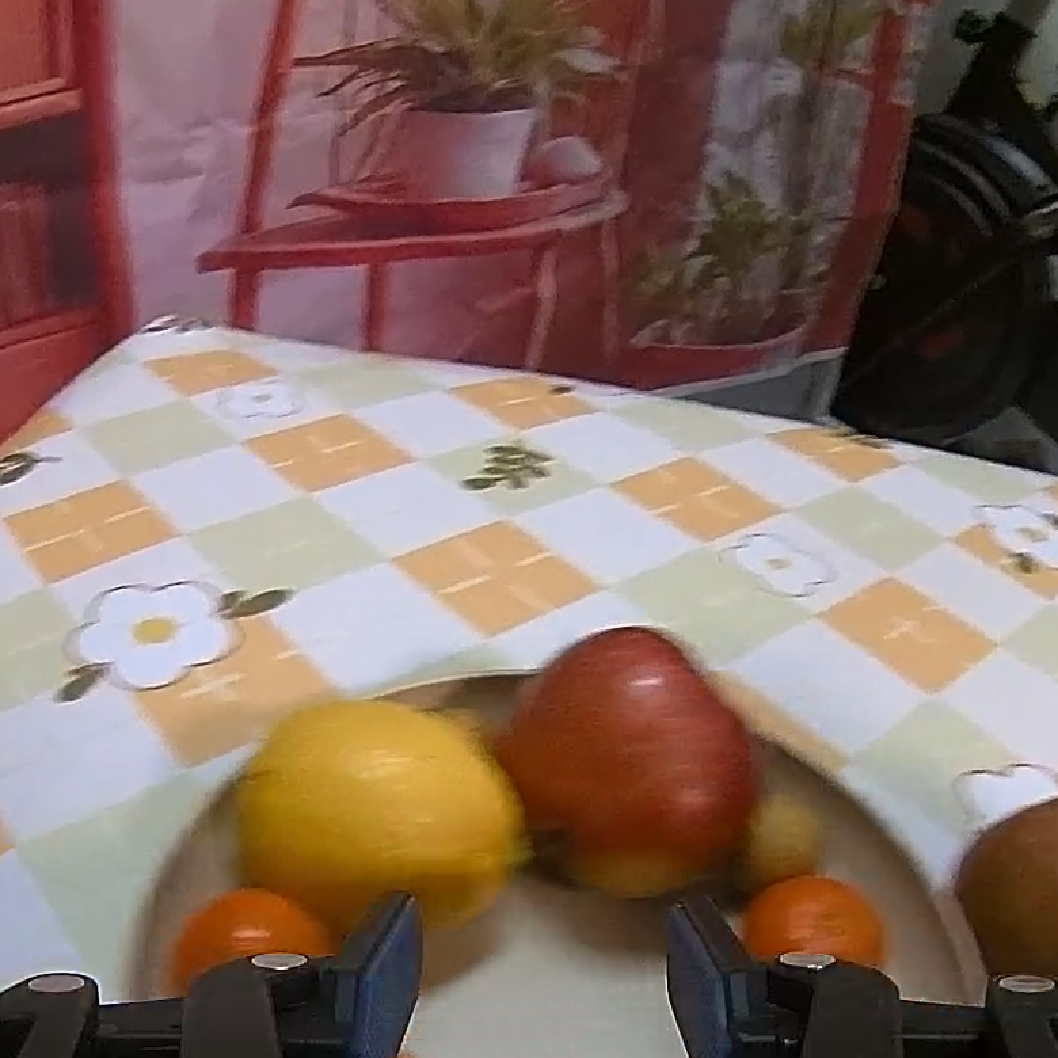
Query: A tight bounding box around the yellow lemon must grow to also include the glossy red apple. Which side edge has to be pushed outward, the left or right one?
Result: right
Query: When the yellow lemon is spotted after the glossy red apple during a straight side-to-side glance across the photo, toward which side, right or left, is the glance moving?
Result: left
